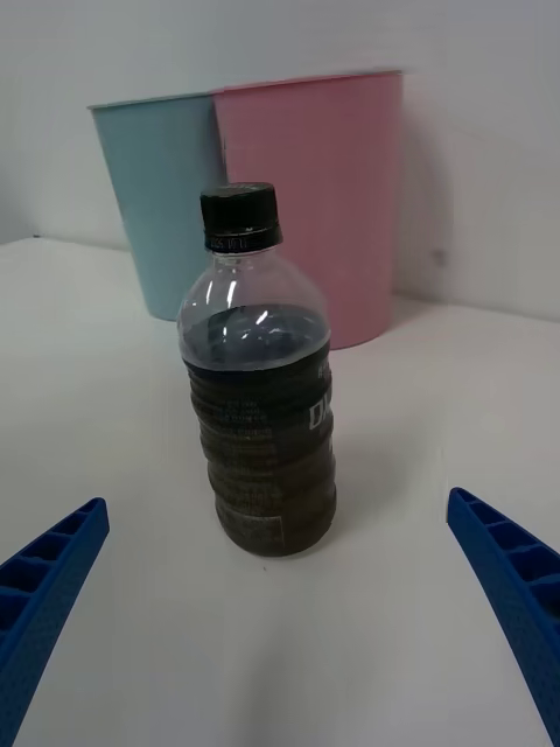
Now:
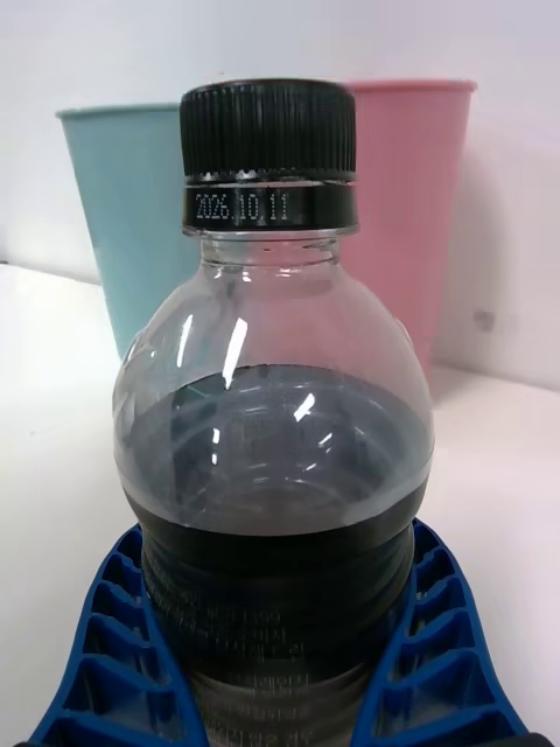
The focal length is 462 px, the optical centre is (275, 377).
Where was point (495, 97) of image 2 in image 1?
[432, 73]
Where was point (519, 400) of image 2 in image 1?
[467, 320]
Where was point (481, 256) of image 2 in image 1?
[432, 203]
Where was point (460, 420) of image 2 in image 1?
[415, 336]
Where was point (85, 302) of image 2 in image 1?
[114, 266]
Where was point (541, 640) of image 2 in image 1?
[439, 458]
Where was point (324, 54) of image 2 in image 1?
[299, 42]
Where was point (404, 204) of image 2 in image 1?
[351, 166]
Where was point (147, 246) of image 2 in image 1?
[165, 211]
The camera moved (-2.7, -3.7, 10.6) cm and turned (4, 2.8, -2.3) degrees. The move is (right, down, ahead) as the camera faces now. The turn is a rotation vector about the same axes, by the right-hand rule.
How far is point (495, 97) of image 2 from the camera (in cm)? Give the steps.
In image 1: (432, 73)
Lens distortion: too large to triangulate
Estimated depth ≈ 32.8 cm
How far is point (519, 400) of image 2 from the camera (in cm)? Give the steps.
In image 1: (467, 320)
Lens distortion: small
With the camera's turn undone = (467, 320) rotated by (-4, -2.8, 2.3) degrees = (441, 360)
Disparity in x = 441 − 519 = -78 px
Pixels from centre = 441 − 275 = 166 px
Depth = (focal length × move right − pixels from centre × move ahead) ÷ disparity = (462 × (-2.7) − 166 × 10.6) ÷ (-78) = (-1247.4 − 1759.6) ÷ (-78) = -3007 ÷ (-78) = 38.6 cm
